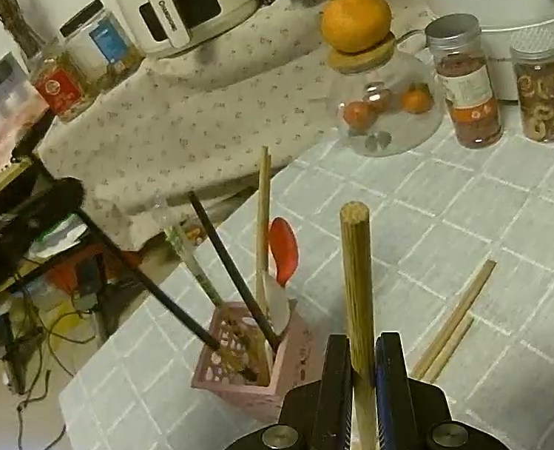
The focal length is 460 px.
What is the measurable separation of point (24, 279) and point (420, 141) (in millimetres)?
1066

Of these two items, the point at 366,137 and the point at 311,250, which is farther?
the point at 366,137

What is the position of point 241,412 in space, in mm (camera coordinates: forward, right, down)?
(407, -39, 176)

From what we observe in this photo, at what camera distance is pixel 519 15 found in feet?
1.253

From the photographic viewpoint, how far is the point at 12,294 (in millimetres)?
1126

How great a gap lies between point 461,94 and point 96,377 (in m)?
0.555

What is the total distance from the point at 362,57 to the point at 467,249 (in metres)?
0.242

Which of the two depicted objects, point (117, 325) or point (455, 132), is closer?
point (455, 132)

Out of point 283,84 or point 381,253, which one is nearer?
point 381,253

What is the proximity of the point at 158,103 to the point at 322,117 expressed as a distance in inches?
11.55

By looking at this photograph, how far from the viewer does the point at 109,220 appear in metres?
0.902

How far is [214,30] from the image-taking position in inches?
27.78

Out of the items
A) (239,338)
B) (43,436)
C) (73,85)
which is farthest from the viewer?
(43,436)

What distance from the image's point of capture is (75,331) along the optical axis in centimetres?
107.2

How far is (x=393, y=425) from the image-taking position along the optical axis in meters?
0.080

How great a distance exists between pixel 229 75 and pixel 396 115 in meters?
0.344

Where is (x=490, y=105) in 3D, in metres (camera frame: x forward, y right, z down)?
(0.434, 0.222, -0.130)

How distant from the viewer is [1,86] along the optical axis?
982 millimetres

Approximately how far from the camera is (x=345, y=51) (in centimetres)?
48.4

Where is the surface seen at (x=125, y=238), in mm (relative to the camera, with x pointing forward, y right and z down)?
(933, -325, 28)

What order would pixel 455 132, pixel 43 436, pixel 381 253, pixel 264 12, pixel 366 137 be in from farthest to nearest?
pixel 43 436, pixel 264 12, pixel 366 137, pixel 455 132, pixel 381 253

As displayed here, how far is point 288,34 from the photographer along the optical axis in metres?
0.693

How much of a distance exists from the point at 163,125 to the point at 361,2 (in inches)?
18.20
